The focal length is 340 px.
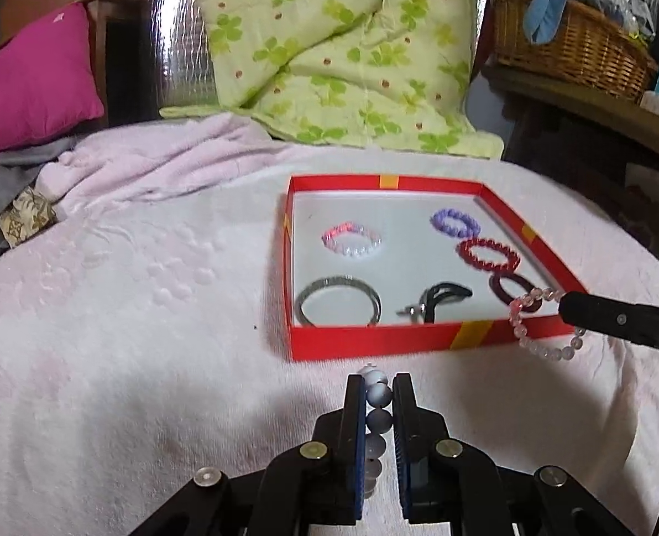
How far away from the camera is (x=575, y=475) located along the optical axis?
14.1 centimetres

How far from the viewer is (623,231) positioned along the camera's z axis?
0.484 metres

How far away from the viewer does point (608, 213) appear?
0.738 m

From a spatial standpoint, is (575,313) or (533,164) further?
(533,164)

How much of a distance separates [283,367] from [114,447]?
12.9cm

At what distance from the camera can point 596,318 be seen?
0.131m

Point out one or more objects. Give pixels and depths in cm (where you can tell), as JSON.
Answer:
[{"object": "pink blanket", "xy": [97, 360], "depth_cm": 21.0}, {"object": "white bead bracelet", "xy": [377, 418]}]

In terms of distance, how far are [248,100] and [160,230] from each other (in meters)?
0.610

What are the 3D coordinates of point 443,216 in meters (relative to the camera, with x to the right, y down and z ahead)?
(0.133, -0.063, 0.384)

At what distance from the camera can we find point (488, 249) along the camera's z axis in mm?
338

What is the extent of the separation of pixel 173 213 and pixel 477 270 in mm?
364

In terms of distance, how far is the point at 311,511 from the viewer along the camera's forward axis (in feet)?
0.204

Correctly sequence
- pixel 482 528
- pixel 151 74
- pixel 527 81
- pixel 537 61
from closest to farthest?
1. pixel 482 528
2. pixel 537 61
3. pixel 527 81
4. pixel 151 74

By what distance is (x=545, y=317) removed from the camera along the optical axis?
21.9 centimetres

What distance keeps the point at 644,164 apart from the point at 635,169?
0.120 feet

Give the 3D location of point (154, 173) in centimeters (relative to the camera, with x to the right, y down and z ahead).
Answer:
(-28.5, -15.5, 48.4)

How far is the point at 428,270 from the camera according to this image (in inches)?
11.90

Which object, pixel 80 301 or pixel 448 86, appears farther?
pixel 448 86
